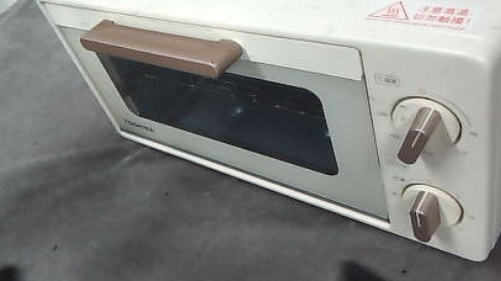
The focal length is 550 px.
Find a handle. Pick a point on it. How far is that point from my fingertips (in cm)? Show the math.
Where the fingertips would meet: at (184, 280), depth ~ 12.3 cm
Handle: at (182, 53), depth ~ 36.3 cm
Forward = object depth - fingertip depth = 36.3 - 12.3 = 24.0 cm
Right of the fingertips ~ 0.1 cm
Down from the fingertips ~ -9.1 cm
Total distance = sqrt(forward**2 + right**2 + down**2) = sqrt(24.0**2 + 0.1**2 + (-9.1)**2) = 25.7 cm
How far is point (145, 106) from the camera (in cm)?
52.1
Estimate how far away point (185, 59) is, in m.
0.358
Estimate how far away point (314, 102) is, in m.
0.356
